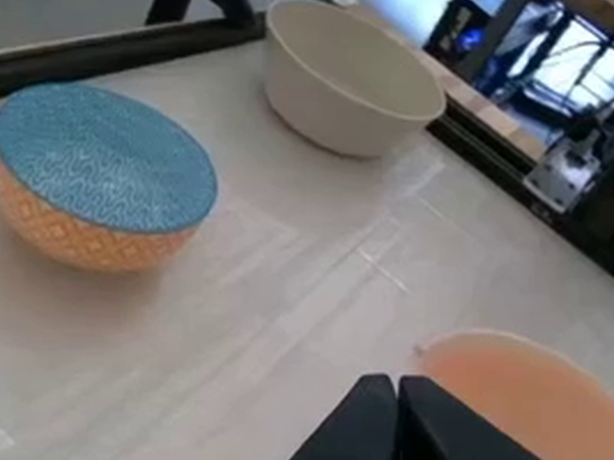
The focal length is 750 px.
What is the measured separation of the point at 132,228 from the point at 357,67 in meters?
0.400

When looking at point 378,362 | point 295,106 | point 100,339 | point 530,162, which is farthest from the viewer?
point 530,162

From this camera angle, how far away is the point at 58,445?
313 millimetres

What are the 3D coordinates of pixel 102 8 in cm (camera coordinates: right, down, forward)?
(-55.0, -59.5, 206.6)

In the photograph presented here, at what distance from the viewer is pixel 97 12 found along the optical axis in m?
2.048

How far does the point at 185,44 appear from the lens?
2.013 feet

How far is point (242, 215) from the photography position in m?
0.506

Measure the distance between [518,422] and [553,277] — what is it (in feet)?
1.009

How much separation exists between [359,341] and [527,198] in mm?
339

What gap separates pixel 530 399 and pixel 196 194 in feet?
0.685

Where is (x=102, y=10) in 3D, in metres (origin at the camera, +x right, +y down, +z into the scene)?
(-0.550, -0.589, 2.065)

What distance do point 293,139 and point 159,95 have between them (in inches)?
4.49

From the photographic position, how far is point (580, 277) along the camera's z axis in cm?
69.2

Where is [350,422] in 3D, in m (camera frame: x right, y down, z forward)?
(0.005, 0.022, 0.086)

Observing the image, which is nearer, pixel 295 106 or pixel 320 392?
pixel 320 392

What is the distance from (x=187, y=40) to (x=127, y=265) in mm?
301

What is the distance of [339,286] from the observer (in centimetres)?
50.0

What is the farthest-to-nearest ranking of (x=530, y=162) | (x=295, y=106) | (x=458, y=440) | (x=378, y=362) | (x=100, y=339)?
(x=530, y=162) → (x=295, y=106) → (x=378, y=362) → (x=100, y=339) → (x=458, y=440)

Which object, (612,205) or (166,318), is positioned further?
(612,205)

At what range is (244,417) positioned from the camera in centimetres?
37.7

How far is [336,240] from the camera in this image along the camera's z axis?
1.770 feet

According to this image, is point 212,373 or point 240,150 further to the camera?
point 240,150

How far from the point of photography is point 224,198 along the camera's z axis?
1.666 feet
